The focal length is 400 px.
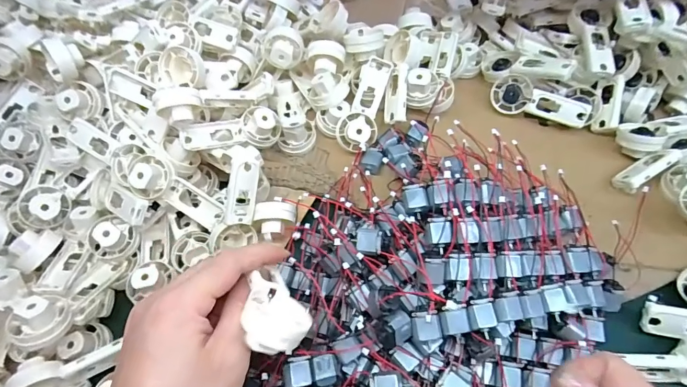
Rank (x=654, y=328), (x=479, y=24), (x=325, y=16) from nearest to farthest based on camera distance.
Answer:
(x=654, y=328)
(x=325, y=16)
(x=479, y=24)

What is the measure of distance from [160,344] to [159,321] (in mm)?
12

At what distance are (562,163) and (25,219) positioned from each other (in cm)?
51.4

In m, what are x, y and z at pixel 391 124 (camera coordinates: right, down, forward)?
(0.047, -0.068, 0.398)

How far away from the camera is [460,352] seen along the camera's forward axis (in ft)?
0.97

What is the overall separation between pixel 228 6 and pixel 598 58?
0.39 meters

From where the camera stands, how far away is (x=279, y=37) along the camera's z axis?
397 mm

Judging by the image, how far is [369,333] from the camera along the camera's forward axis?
0.938 feet

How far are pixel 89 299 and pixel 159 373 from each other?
0.17 m

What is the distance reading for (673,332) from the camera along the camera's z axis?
0.31 metres

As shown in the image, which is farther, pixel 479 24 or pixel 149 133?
pixel 479 24

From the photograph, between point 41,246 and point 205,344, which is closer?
point 205,344

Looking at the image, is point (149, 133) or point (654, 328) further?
point (149, 133)

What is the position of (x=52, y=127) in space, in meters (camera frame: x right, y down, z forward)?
(-0.286, -0.065, 0.396)

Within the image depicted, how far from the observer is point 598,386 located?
0.681 ft

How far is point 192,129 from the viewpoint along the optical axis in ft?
1.21

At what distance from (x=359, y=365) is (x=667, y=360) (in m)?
0.22

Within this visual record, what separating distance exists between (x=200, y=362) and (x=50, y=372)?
0.572 feet

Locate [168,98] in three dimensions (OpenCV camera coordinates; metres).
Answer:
(-0.147, -0.080, 0.338)

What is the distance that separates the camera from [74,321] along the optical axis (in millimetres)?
313

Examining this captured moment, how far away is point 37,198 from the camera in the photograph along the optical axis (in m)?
0.36

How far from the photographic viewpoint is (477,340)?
0.925 ft

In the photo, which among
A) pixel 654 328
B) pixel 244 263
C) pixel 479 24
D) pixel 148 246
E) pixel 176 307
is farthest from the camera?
pixel 479 24
